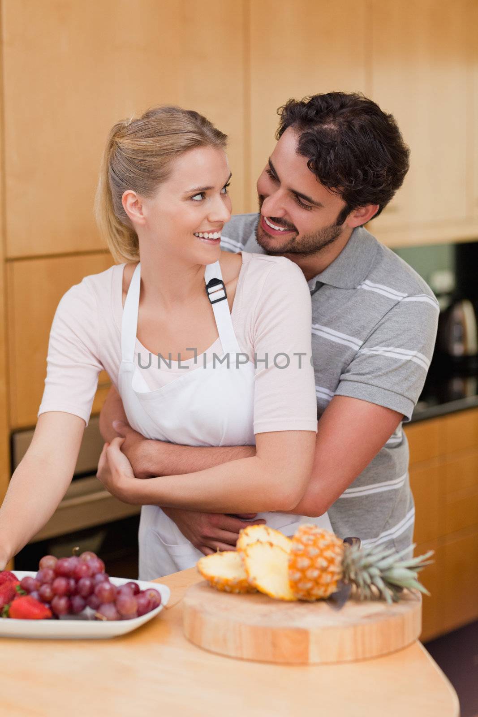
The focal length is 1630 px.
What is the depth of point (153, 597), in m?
1.81
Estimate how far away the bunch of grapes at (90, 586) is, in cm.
177.8
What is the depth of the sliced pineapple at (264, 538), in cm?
183.1
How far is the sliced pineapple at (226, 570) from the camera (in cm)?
180.1
